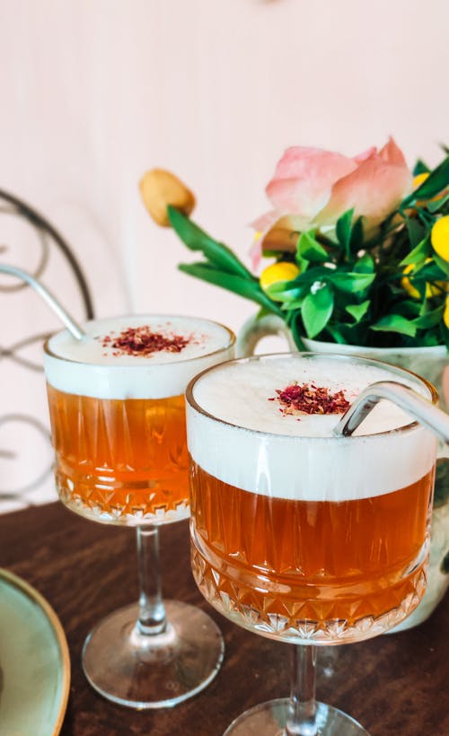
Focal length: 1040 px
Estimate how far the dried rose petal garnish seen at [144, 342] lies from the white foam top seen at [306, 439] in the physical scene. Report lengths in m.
0.144 m
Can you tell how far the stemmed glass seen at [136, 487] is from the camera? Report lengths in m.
0.460 m
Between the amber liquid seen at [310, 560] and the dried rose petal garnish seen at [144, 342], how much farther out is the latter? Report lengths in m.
0.107 m
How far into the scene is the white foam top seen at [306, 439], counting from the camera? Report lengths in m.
0.357 m
